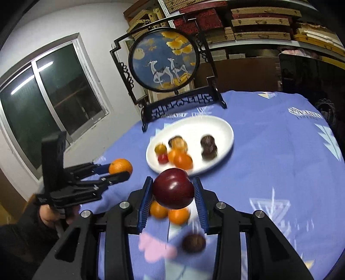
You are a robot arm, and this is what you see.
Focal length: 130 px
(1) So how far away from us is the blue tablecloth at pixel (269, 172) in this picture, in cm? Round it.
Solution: 23
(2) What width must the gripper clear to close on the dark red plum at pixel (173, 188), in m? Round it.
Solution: 0.04
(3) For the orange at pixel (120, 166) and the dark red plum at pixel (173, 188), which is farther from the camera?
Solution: orange
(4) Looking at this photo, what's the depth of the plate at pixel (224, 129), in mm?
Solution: 367
